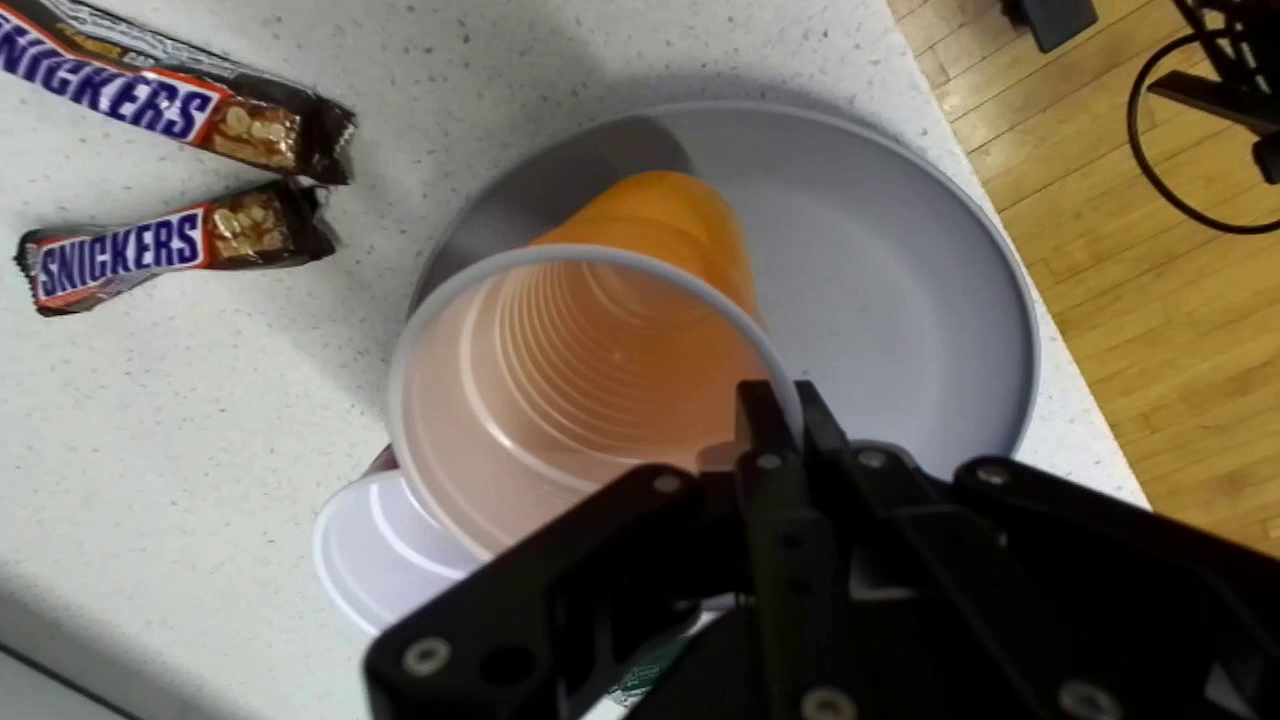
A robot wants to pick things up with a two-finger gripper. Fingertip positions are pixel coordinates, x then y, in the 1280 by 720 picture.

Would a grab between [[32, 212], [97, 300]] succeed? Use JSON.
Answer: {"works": false, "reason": "off_balance"}

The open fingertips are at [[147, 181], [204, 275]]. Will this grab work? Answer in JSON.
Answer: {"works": true}

